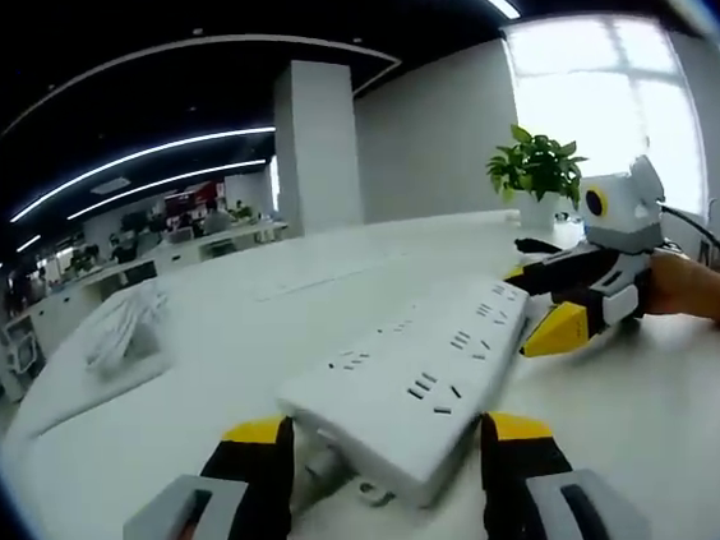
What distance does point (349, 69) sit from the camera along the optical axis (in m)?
2.506

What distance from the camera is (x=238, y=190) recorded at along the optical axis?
4.931 m

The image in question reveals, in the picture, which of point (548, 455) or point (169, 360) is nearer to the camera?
point (548, 455)

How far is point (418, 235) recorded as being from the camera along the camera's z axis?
0.647m

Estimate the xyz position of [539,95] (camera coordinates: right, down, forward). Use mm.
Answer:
(1463, -1545, 1558)

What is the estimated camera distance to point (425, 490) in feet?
0.205

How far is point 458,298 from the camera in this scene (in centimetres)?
17.8

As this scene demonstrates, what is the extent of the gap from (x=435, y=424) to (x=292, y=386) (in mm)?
61

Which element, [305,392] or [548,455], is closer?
[548,455]

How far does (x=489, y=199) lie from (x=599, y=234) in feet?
7.740

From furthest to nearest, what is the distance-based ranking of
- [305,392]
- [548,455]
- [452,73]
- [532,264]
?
1. [452,73]
2. [532,264]
3. [305,392]
4. [548,455]

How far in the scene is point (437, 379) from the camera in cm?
10.5

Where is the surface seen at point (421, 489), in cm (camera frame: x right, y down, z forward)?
(1.8, 6.8, 6.2)

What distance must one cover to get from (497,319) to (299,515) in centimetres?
15.7

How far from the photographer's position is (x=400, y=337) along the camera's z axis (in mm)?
135

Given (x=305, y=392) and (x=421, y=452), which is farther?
(x=305, y=392)

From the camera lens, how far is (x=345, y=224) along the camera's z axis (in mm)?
2823

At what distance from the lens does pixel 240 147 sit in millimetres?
4773

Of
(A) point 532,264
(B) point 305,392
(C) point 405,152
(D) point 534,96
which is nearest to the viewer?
(B) point 305,392

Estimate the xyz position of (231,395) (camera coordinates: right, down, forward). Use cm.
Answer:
(-7.9, 7.3, 13.7)

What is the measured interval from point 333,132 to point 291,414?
9.513ft

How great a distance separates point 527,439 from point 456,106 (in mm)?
2884

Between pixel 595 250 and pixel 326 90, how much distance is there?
9.867 ft
